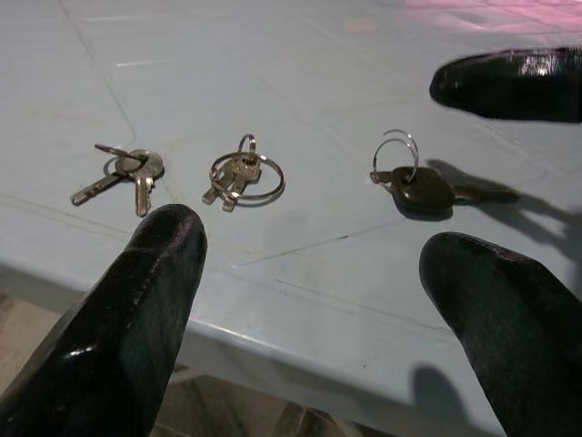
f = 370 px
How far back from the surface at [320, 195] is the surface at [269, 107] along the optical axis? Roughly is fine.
6cm.

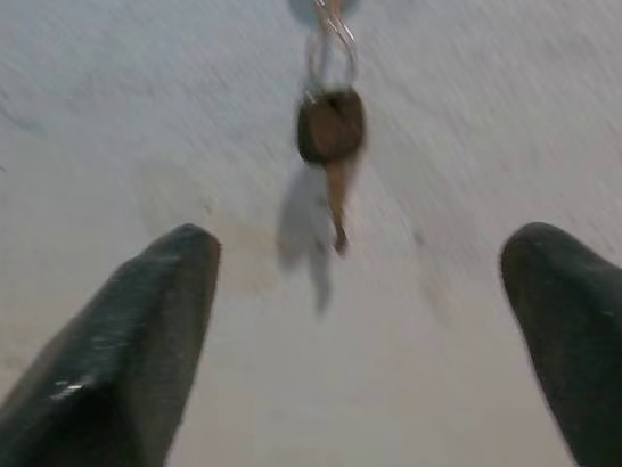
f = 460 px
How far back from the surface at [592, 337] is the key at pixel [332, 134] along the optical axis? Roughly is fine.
12cm.

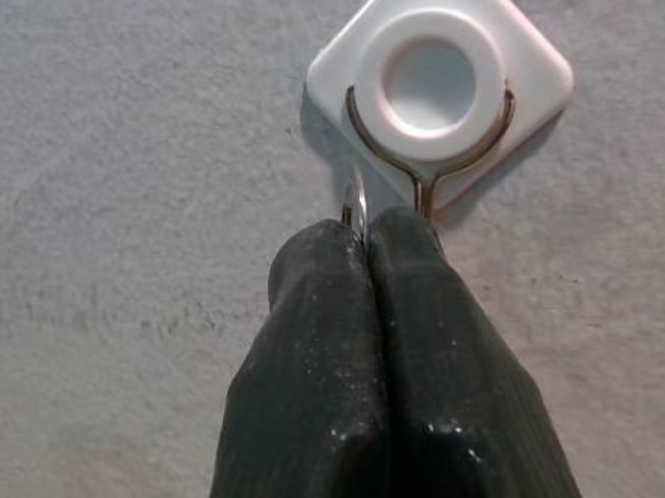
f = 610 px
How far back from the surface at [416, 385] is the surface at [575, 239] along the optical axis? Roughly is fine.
6cm.

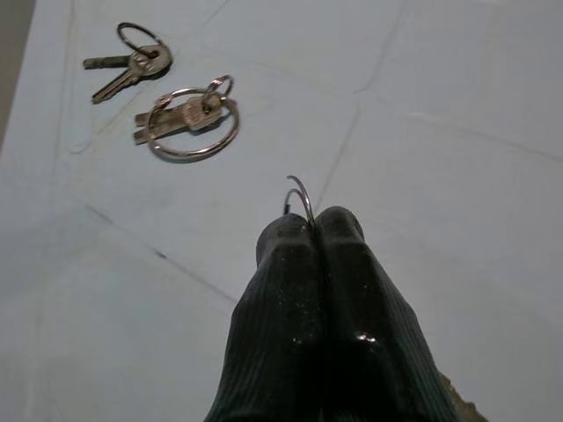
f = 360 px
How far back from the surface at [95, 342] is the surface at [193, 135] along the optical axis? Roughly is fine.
5cm.

